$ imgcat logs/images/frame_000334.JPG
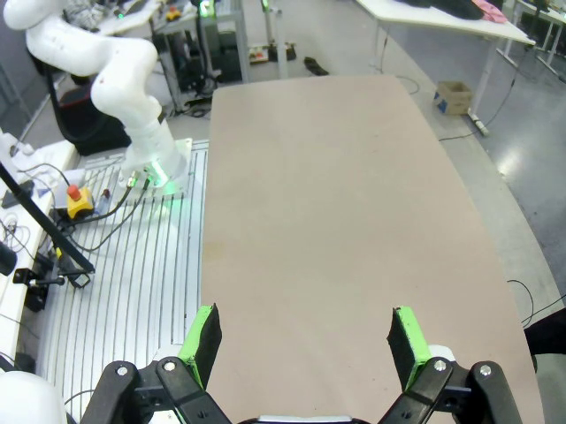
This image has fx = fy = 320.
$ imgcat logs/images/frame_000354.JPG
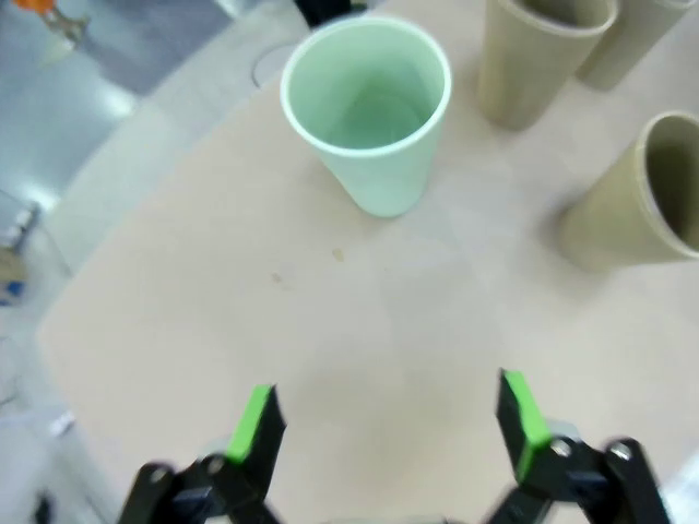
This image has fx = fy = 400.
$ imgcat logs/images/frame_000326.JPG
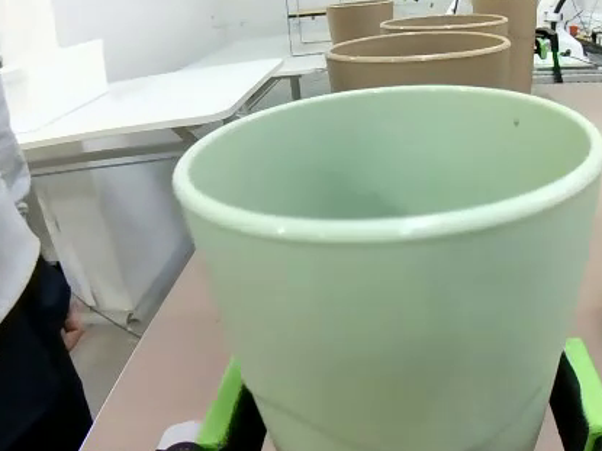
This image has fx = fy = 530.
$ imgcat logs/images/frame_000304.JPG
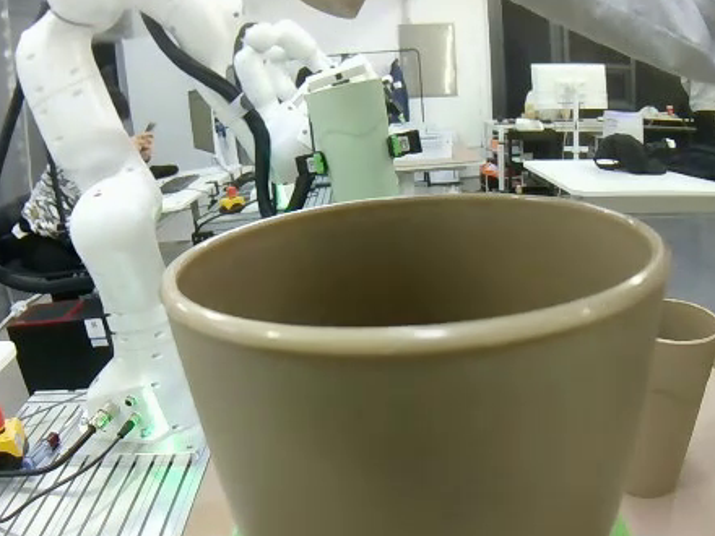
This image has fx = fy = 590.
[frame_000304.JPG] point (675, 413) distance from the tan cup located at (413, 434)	0.43 metres
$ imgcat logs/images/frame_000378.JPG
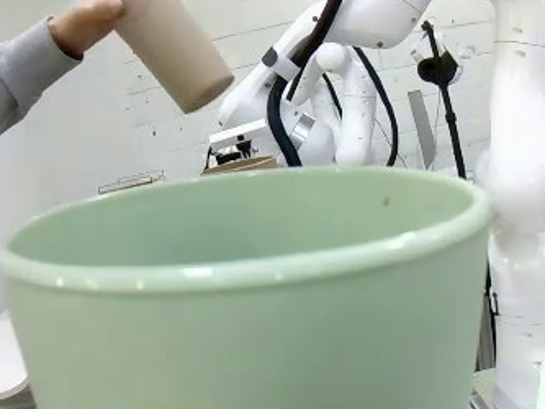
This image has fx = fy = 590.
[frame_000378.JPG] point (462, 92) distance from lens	3.58 metres
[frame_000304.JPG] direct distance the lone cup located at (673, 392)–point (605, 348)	0.41 metres
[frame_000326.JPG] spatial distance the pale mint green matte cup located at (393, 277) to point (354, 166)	0.07 metres
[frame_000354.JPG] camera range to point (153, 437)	0.35 metres
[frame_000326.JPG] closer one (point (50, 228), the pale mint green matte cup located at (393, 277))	the pale mint green matte cup located at (393, 277)
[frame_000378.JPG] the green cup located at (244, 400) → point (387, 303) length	0.02 metres
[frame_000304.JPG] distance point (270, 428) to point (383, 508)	0.02 metres
